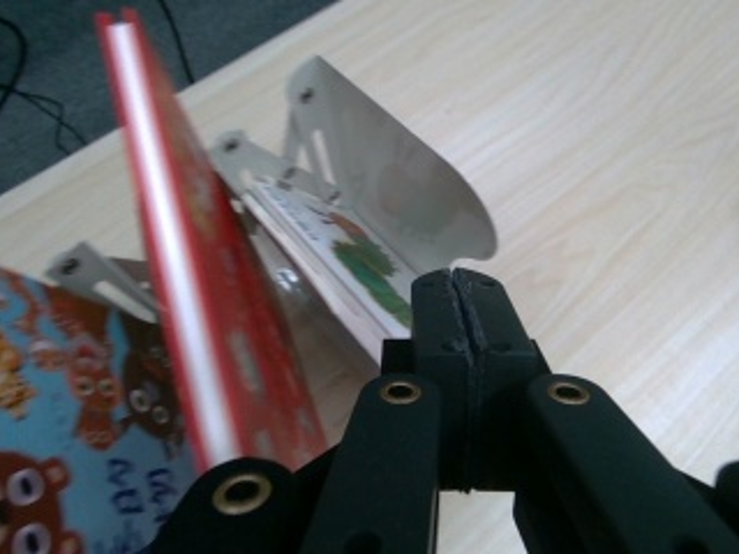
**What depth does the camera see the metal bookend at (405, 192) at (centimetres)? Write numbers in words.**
Thirty centimetres.

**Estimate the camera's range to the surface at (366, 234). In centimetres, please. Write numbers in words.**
Thirty-nine centimetres.

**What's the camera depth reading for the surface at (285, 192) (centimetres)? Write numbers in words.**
Thirty-three centimetres.

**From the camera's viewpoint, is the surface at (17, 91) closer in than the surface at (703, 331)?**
Nope.

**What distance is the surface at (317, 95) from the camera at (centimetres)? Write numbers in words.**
Twenty-nine centimetres.

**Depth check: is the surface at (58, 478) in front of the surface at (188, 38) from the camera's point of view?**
Yep.

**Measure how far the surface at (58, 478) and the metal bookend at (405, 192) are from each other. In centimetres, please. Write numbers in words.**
Twenty-one centimetres.

